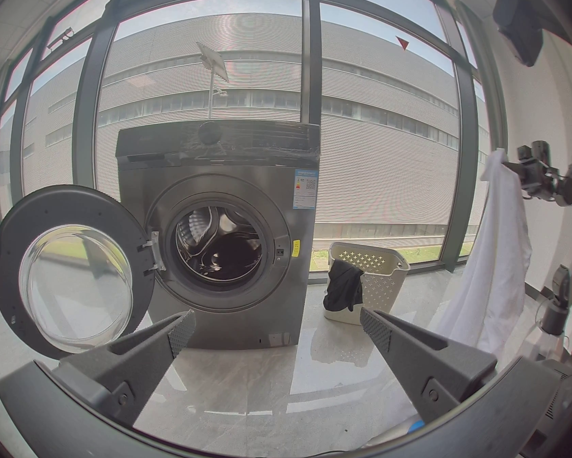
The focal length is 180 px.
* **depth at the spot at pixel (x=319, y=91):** 29.3 inches.
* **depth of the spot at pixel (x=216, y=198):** 17.7 inches.
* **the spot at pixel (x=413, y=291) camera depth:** 40.0 inches.
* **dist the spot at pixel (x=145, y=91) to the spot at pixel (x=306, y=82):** 38.2 inches.
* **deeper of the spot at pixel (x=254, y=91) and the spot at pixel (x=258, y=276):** The spot at pixel (x=254, y=91).
